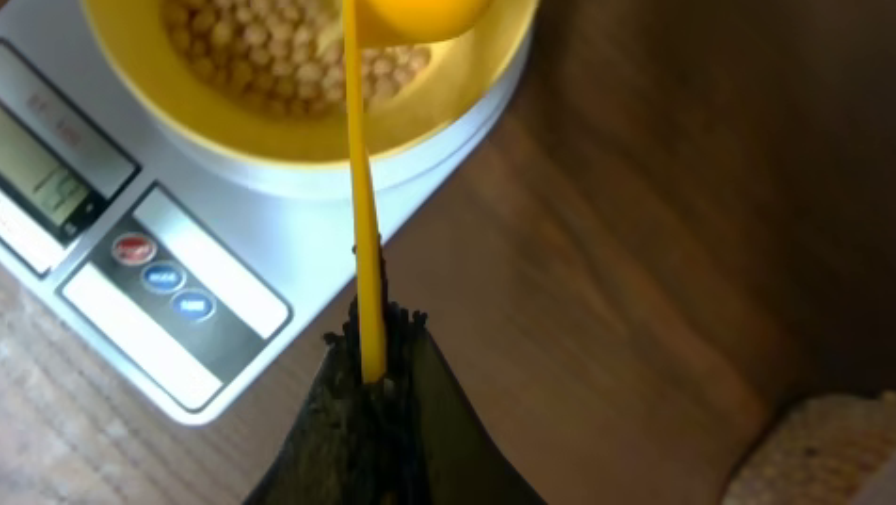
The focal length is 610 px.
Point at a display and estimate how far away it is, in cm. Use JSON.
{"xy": [36, 174], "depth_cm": 21.1}
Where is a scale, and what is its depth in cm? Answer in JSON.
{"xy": [177, 244], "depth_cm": 21.2}
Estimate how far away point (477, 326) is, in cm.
24.0
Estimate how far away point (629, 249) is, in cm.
24.4
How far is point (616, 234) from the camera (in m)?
0.244
